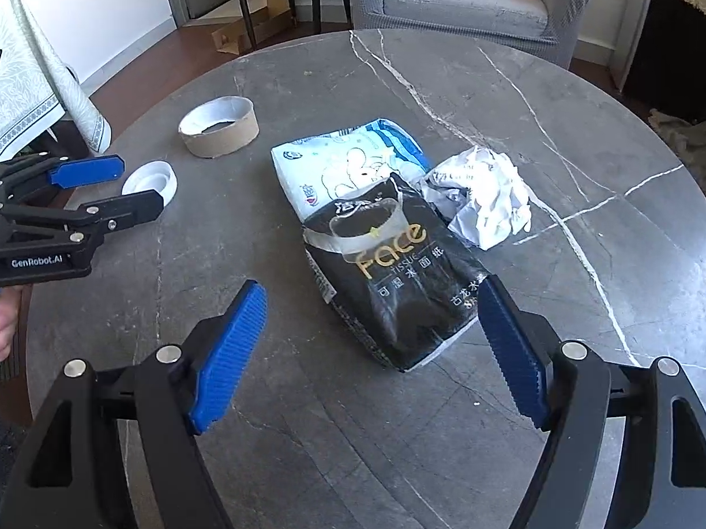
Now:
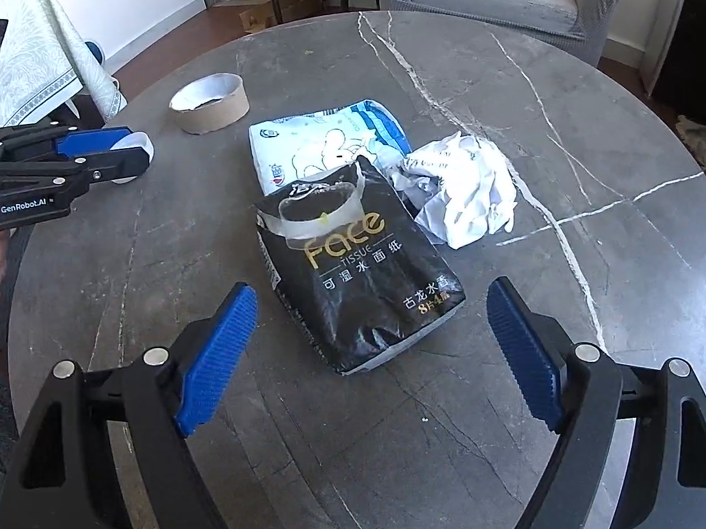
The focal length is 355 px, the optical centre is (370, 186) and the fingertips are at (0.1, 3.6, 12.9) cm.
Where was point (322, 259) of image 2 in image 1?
[374, 270]
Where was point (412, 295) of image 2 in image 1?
[458, 293]
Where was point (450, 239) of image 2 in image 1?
[481, 242]
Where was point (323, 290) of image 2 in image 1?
[380, 297]
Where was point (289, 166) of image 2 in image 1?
[320, 186]
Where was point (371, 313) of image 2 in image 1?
[424, 314]
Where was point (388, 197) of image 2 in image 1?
[424, 209]
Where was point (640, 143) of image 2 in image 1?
[627, 144]
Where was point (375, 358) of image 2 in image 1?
[432, 354]
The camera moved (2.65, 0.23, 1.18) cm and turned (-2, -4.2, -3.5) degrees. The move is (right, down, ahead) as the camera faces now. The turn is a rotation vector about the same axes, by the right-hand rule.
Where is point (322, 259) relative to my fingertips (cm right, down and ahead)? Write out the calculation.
Match in image 1: (374, 270)
Lens distortion: small
Corrected for the turn = (374, 270) rotated by (2, 4.2, 3.5) degrees = (395, 258)
Parallax in x = 395 - 322 = 73 px
Pixels from centre = 395 - 370 = 25 px
Depth = (focal length * move right - pixels from centre * move ahead) / parallax = (355 * 2.65 - 25 * 1.18) / 73 = (940.75 - 29.5) / 73 = 911.25 / 73 = 12.5 cm
Right of the camera = (x - centre x) * depth / focal length = (322 - 370) * 12.5 / 355 = -1.7 cm
Down from the camera = (y - centre y) * depth / focal length = (259 - 186) * 12.5 / 355 = 2.6 cm
From the fingertips = (right, down, depth) - fingertips = (-1.7, 2.6, 12.5) - (0.1, 3.6, 12.9) = (-1.8, -1.0, -0.4) cm
Would closing now pinch that exact spot? maybe
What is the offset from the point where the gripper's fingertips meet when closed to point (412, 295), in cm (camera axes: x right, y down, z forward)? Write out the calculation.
Match in image 1: (458, 293)
Lens distortion: small
Corrected for the turn = (458, 293) rotated by (2, 4.2, 3.5) degrees = (479, 288)
Parallax in x = 479 - 412 = 67 px
Pixels from centre = 479 - 370 = 109 px
Depth = (focal length * move right - pixels from centre * move ahead) / parallax = (355 * 2.65 - 109 * 1.18) / 67 = (940.75 - 128.62) / 67 = 812.13 / 67 = 12.1 cm
Right of the camera = (x - centre x) * depth / focal length = (412 - 370) * 12.1 / 355 = 1.4 cm
Down from the camera = (y - centre y) * depth / focal length = (295 - 186) * 12.1 / 355 = 3.7 cm
From the fingertips = (right, down, depth) - fingertips = (1.4, 3.7, 12.1) - (0.1, 3.6, 12.9) = (1.3, 0.1, -0.8) cm
Would closing now pinch that exact spot? yes
